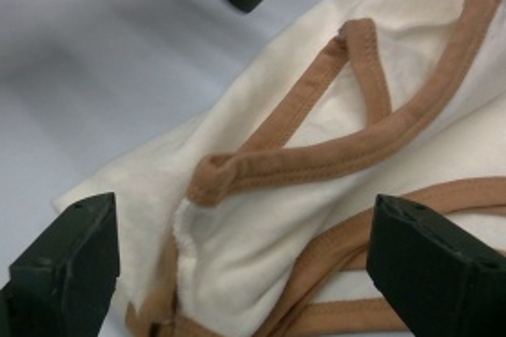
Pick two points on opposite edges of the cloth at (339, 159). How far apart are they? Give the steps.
Physical size ≈ 13.1 cm
Edge pixels: (306, 15), (379, 329)
Size in the image = sqrt((379 - 306)^2 + (329 - 15)^2) = 322 px
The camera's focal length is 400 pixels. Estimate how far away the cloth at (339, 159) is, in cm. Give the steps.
Depth = focal length * physical size / size in the image = 400 * 13.1 / 322 = 16.3 cm
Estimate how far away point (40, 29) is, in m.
0.245
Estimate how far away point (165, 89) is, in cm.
20.5
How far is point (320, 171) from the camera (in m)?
0.134
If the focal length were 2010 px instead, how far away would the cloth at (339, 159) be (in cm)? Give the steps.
Depth = focal length * physical size / size in the image = 2010 * 13.1 / 322 = 81.8 cm
